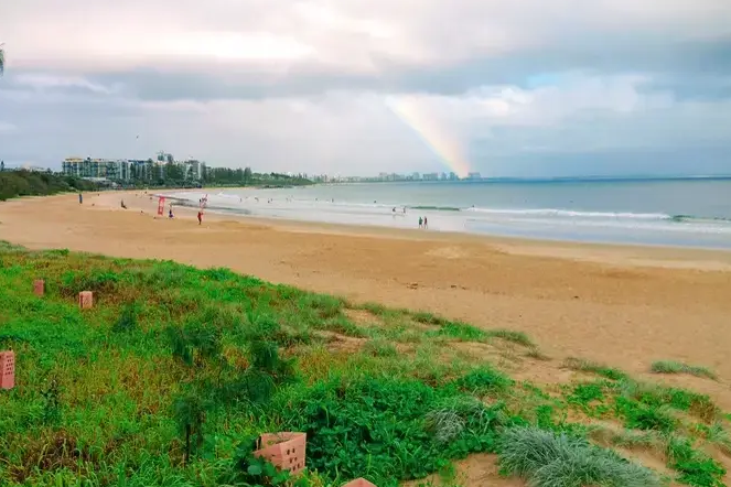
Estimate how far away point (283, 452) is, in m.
3.848
